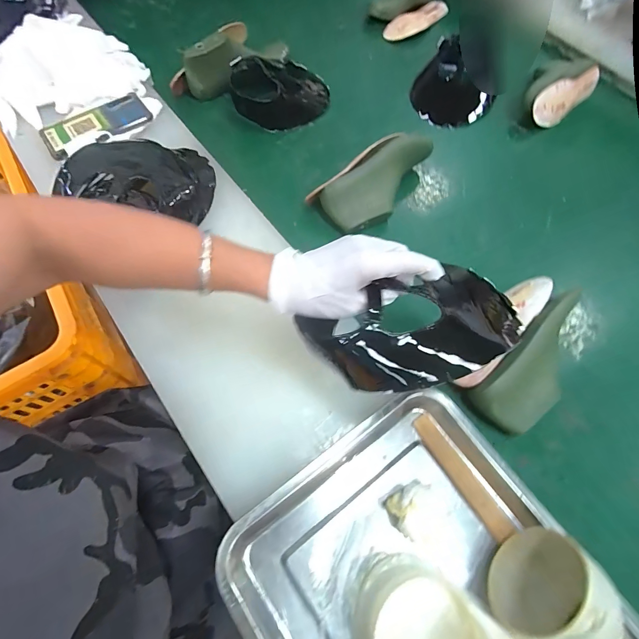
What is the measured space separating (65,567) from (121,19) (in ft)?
3.494

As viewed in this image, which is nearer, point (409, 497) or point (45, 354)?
point (409, 497)

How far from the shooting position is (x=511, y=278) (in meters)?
0.561

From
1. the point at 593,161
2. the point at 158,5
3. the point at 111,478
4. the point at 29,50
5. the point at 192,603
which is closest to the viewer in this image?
the point at 111,478

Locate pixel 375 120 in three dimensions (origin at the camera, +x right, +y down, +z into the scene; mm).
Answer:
(111, -393, 680)

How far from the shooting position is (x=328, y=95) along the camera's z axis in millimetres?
708

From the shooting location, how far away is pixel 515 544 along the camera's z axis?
33.1 cm

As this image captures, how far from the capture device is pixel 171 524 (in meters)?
0.383

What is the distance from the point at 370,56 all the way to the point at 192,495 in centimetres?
90.3

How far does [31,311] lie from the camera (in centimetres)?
51.9

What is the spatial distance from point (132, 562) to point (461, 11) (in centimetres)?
113.6

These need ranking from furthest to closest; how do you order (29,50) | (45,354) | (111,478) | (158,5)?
(158,5) > (29,50) > (45,354) > (111,478)

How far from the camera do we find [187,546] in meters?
0.382

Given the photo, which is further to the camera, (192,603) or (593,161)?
(593,161)

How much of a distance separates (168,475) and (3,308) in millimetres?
251

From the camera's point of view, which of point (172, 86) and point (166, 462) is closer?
point (166, 462)

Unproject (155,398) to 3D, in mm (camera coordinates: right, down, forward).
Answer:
(-241, 115, 505)

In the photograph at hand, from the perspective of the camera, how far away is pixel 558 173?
64.2 centimetres

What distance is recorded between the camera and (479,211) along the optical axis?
1.970 ft

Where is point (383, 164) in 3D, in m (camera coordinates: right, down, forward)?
(0.100, -0.244, 0.543)

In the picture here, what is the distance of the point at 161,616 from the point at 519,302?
1.746ft

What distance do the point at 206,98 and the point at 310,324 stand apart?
0.628 metres

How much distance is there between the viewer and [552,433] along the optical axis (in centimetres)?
44.4
